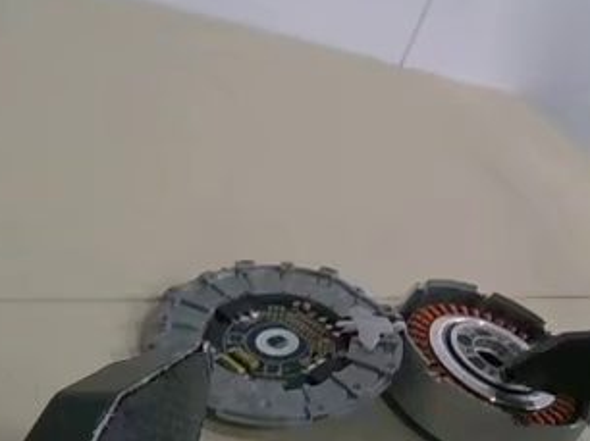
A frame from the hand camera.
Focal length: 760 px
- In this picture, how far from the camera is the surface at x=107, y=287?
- 29.0 cm
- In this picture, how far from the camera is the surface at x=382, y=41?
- 77.8 cm
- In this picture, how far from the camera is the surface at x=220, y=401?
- 24.7 cm
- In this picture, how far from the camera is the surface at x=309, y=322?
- 29.4 cm
